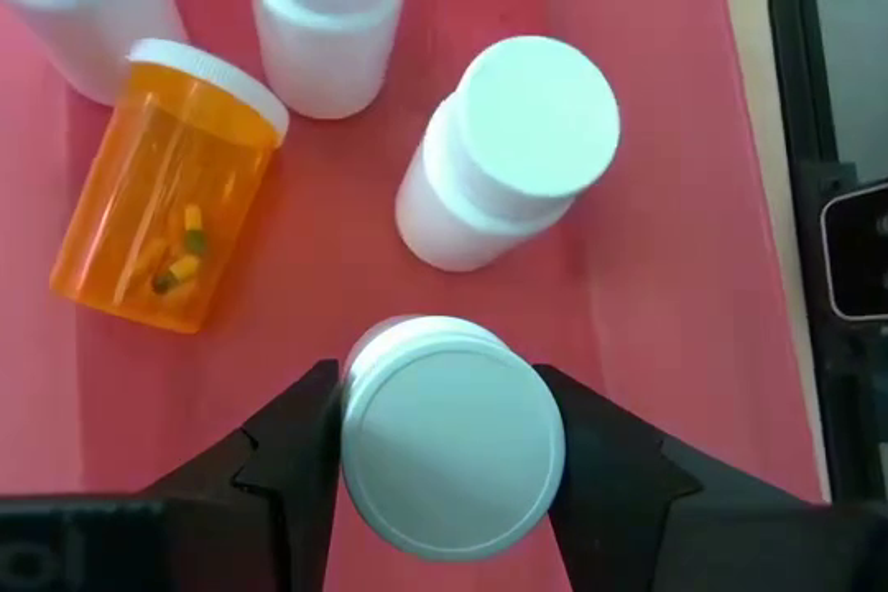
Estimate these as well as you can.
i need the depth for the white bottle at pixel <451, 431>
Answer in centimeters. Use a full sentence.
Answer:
Relative to the camera, the white bottle at pixel <451, 431> sits at a depth of 8 cm.
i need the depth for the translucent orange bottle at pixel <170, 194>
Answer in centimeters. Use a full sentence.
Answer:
Relative to the camera, the translucent orange bottle at pixel <170, 194> sits at a depth of 14 cm.
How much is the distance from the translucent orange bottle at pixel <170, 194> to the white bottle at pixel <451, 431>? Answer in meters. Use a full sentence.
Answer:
The 3D distance between the translucent orange bottle at pixel <170, 194> and the white bottle at pixel <451, 431> comes to 0.10 m.
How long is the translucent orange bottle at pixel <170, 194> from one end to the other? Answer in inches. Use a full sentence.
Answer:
Based on the photo, the length of the translucent orange bottle at pixel <170, 194> is estimated at 3 in.
